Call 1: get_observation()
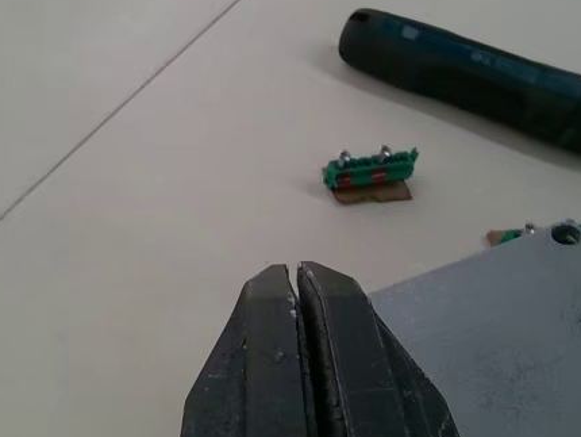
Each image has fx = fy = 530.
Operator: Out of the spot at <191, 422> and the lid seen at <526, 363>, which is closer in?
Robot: the spot at <191, 422>
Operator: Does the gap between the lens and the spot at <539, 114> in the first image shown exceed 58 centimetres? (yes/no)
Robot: no
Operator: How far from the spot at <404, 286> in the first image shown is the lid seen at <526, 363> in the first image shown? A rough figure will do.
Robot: 3 centimetres
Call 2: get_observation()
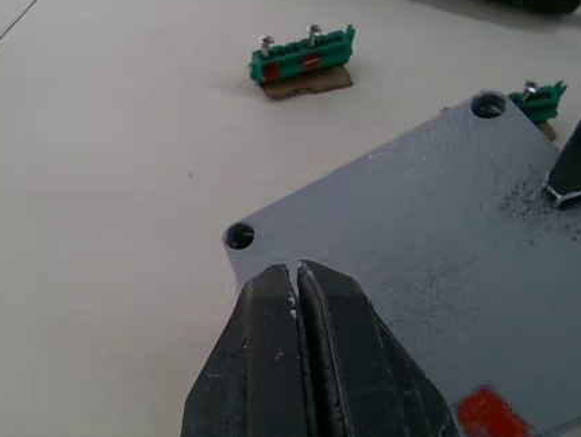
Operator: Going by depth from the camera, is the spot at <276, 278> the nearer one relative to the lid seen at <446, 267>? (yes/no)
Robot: yes
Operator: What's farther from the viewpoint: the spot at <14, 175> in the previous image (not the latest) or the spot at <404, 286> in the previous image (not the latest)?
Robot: the spot at <14, 175> in the previous image (not the latest)
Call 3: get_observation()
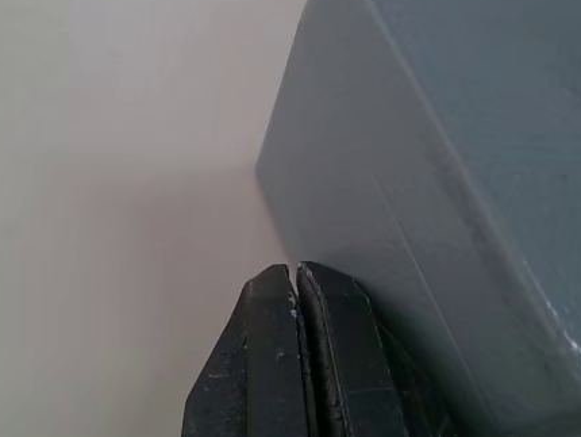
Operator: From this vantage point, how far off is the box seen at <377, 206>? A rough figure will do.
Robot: 8 centimetres
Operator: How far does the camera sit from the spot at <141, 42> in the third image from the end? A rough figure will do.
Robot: 34 centimetres
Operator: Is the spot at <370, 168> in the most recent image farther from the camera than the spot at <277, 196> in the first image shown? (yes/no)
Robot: no
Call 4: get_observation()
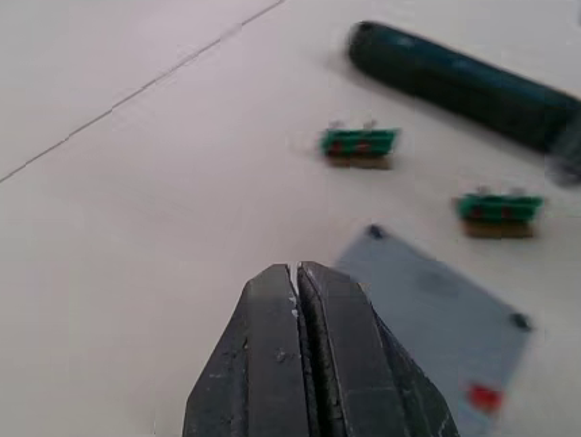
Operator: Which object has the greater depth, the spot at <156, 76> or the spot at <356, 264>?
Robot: the spot at <156, 76>
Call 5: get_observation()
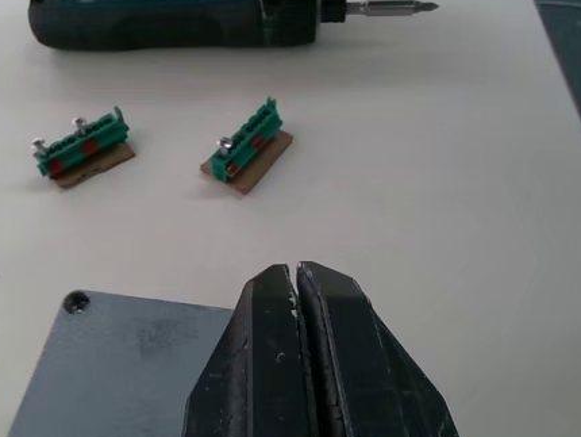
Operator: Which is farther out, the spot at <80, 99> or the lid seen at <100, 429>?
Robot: the spot at <80, 99>
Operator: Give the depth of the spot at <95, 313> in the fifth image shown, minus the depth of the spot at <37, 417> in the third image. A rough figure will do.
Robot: 7 centimetres
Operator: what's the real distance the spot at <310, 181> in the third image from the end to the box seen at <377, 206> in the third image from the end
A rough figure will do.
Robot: 2 centimetres
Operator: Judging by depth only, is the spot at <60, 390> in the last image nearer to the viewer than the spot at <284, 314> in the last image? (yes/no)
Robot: no
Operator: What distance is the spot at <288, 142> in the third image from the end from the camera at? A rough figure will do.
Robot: 10 centimetres
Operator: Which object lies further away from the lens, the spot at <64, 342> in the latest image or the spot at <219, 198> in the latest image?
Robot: the spot at <219, 198> in the latest image
